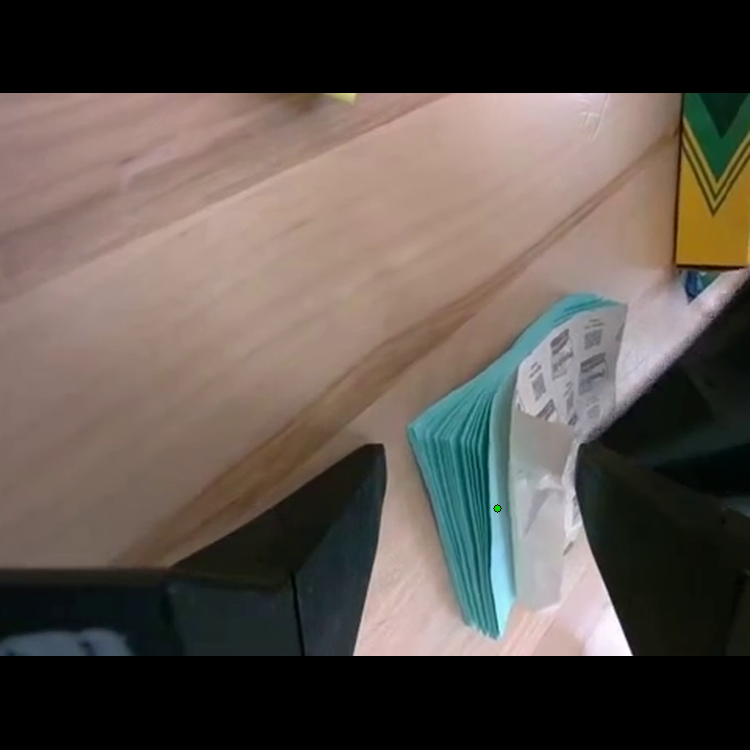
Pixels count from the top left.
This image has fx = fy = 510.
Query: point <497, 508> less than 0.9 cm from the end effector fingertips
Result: no
